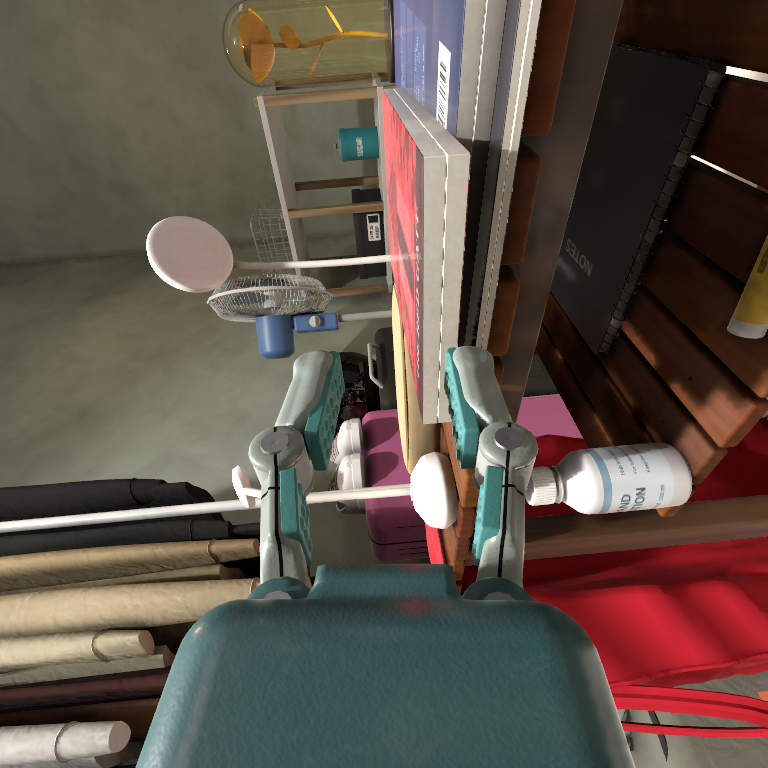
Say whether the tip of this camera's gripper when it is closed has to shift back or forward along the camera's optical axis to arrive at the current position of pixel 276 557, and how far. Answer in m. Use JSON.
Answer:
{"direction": "back", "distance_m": 0.041}

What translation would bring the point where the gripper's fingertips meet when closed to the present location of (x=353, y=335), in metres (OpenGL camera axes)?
(-0.126, 0.198, -1.548)

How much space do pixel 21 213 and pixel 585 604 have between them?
2.95 meters

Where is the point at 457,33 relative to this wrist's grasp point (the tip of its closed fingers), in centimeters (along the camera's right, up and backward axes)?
(1.9, 10.4, 0.0)

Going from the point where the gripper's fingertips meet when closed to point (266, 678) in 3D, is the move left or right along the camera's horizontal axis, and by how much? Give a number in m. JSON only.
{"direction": "left", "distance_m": 0.017}

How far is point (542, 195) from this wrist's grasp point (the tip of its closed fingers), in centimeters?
12.0

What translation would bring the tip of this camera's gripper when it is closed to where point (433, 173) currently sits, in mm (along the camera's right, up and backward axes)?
(12, 63, 0)

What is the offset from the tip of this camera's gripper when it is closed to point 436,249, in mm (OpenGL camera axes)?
(15, 46, -15)

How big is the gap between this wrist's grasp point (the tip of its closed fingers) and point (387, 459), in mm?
796

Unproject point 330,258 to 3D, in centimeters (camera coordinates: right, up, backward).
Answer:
(-26.2, 61.4, -201.4)

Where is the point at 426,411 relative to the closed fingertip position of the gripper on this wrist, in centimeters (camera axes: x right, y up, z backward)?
(1.6, -1.0, -6.3)

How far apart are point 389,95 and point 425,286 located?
0.493 ft

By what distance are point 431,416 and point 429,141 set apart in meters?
0.11

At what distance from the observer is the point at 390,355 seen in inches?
45.79

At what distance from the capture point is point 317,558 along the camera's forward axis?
1018mm

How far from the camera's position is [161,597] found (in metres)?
0.50

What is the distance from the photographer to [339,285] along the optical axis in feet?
6.42

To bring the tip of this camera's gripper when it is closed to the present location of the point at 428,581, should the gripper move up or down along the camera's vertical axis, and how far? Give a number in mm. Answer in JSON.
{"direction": "down", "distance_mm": 28}

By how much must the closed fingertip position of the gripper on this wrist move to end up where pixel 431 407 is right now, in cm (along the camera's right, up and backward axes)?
(1.8, -0.8, -6.1)

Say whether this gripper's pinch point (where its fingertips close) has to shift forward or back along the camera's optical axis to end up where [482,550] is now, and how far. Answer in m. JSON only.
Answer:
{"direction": "back", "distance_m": 0.041}
